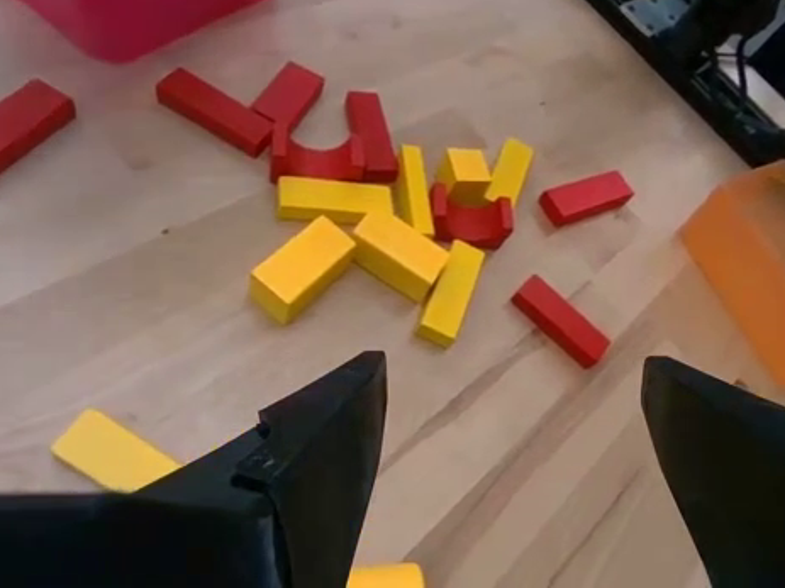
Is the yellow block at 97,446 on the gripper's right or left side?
Left.
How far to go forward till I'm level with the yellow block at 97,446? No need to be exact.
Roughly 120mm.
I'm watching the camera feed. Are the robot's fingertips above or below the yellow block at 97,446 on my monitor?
Above.
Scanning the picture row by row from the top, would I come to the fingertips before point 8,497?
Yes.
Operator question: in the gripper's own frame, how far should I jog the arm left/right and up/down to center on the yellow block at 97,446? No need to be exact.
Left 184mm / down 104mm.
